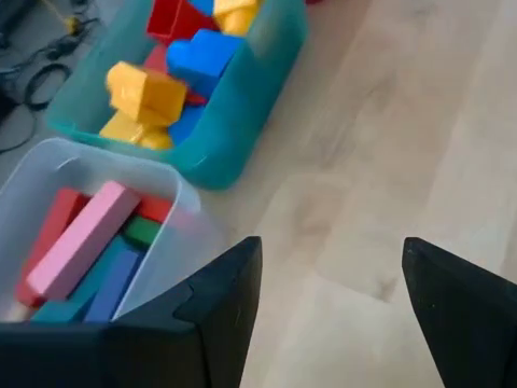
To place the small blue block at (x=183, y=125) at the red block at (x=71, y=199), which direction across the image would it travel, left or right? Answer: left
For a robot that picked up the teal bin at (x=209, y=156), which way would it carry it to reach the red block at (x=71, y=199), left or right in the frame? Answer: left
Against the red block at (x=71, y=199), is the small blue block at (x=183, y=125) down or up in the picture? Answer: up
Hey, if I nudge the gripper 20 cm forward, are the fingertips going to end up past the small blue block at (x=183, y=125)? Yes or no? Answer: yes
